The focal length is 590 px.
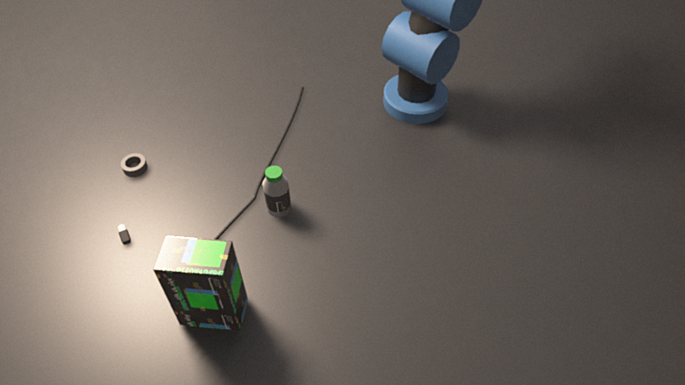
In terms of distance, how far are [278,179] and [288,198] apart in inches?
2.31

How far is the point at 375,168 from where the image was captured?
119.4 cm

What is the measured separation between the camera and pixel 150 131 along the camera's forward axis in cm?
127.5

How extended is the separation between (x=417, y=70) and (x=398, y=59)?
0.162 feet

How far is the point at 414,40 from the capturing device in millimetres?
1153

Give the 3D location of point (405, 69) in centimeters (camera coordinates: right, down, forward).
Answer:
(12.9, -25.1, 121.3)

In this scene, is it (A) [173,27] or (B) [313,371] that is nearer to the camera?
(B) [313,371]

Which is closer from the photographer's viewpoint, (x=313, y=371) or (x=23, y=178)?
(x=313, y=371)

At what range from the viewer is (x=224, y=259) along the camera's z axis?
857 millimetres

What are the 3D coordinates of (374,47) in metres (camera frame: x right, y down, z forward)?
(0.080, -0.355, 1.451)

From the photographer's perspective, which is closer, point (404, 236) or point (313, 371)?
point (313, 371)

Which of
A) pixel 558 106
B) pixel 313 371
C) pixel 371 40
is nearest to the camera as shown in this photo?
pixel 313 371

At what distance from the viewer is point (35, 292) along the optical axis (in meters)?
1.02

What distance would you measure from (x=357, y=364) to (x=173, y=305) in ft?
0.99

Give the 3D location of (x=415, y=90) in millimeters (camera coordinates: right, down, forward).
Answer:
(153, -213, 1239)

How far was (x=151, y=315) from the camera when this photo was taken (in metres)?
0.99

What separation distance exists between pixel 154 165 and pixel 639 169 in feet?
3.20

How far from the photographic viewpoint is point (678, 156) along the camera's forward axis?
119.8 centimetres

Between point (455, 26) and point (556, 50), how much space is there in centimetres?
45.1

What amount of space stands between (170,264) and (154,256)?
23.3cm

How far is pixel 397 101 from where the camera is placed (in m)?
1.27

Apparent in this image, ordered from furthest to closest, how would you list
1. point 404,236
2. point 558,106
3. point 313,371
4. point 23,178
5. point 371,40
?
point 371,40
point 558,106
point 23,178
point 404,236
point 313,371

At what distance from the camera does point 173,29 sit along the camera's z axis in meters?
1.52
